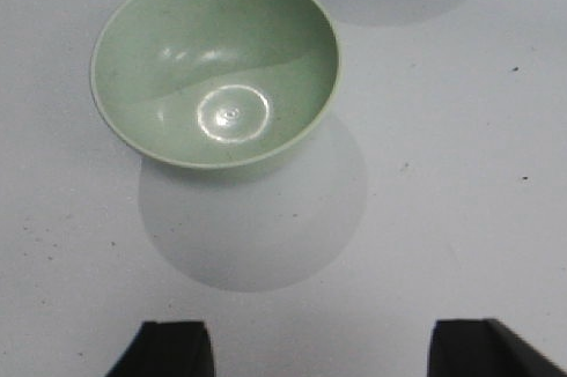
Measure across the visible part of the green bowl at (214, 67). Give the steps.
Physical span ≈ 13.4 cm
Edge pixels: (91, 68), (338, 68)
Span in the image = 338 − 91 = 247 px
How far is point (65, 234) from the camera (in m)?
0.329
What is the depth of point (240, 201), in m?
0.338
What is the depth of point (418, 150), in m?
0.351
